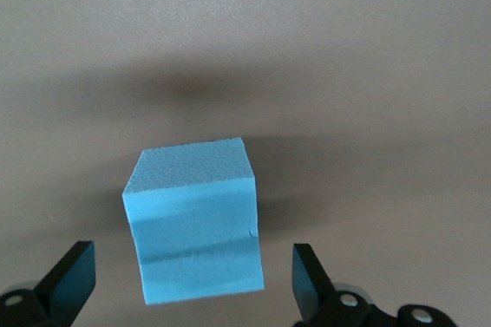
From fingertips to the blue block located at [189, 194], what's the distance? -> About 33 millimetres from the blue block located at [189, 194].
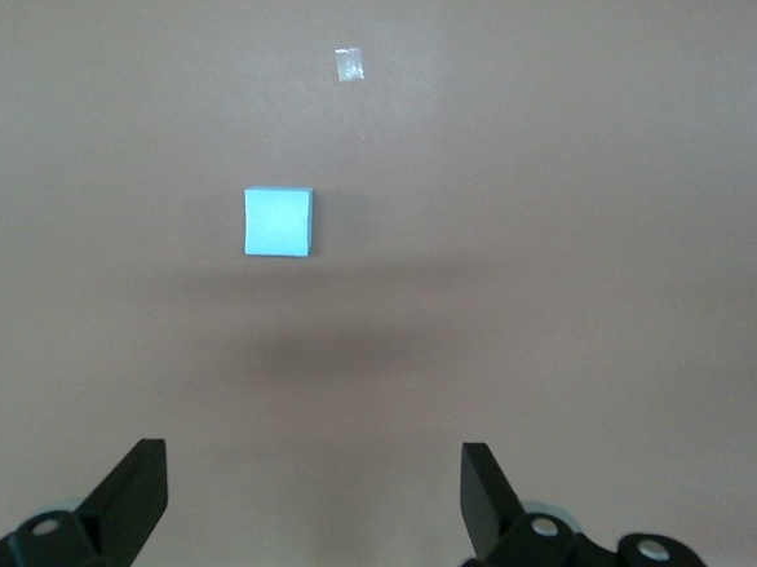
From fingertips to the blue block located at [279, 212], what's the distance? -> About 327 millimetres from the blue block located at [279, 212].
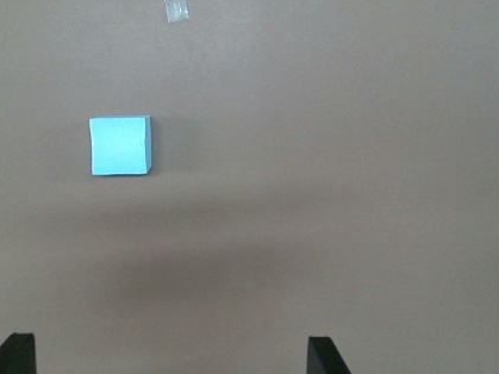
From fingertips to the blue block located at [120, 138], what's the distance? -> About 355 millimetres from the blue block located at [120, 138].
